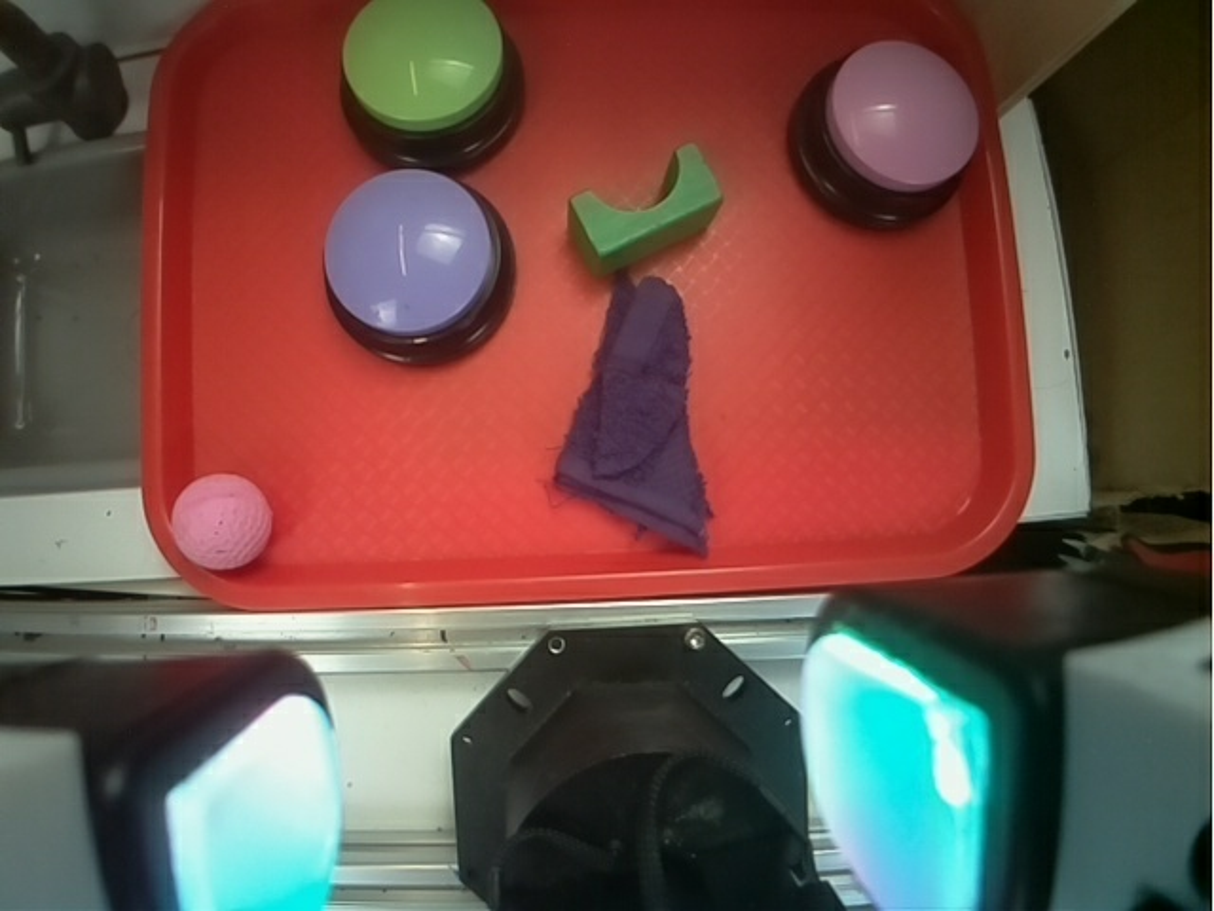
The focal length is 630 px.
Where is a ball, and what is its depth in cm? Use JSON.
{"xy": [220, 522], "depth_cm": 25.4}
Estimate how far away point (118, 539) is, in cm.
29.0
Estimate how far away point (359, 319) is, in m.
0.262
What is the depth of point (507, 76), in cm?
28.8
